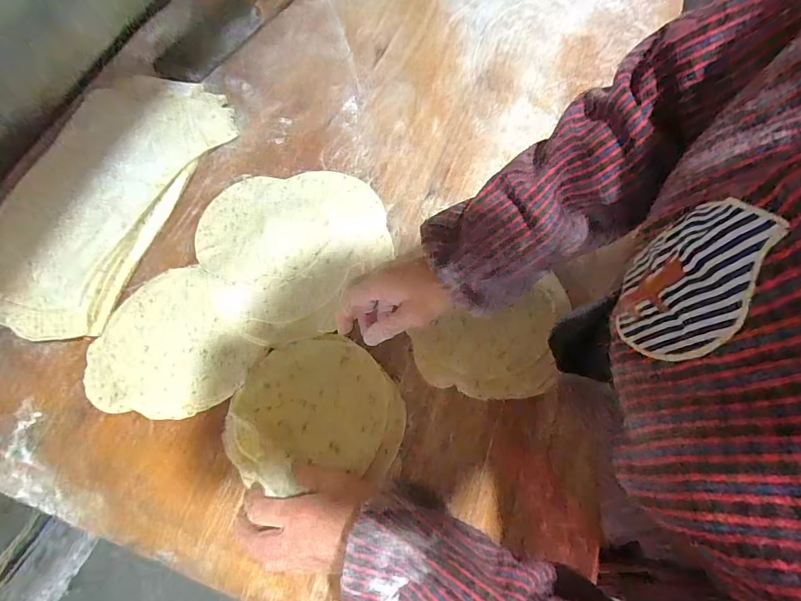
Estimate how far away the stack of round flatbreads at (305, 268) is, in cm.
49.9
